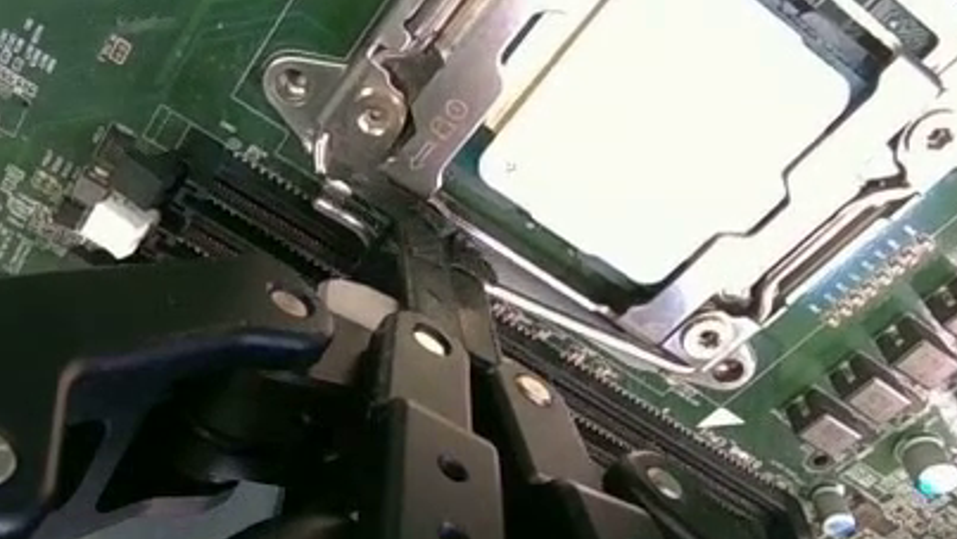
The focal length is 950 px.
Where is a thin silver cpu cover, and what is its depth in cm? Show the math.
Location: (675, 112)
Opposite edges: (578, 245), (762, 6)
Size in the image = sqrt((762 - 578)**2 + (245 - 6)**2) = 302 px
Real size ~ 4.3 cm
Depth = focal length * real size / size in the image = 950 * 4.3 / 302 = 13.5 cm
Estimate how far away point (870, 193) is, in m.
0.146
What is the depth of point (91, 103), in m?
0.151
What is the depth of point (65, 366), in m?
0.084
